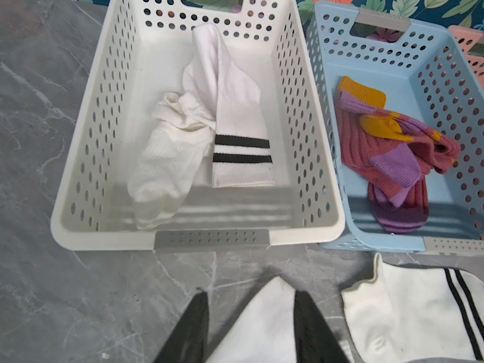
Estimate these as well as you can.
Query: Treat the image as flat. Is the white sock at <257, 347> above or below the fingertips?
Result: below
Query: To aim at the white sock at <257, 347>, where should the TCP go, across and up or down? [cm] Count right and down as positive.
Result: [0.2, 14.7]
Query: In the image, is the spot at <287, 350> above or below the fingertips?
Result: below
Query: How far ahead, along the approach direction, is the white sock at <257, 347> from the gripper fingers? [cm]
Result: 6.7
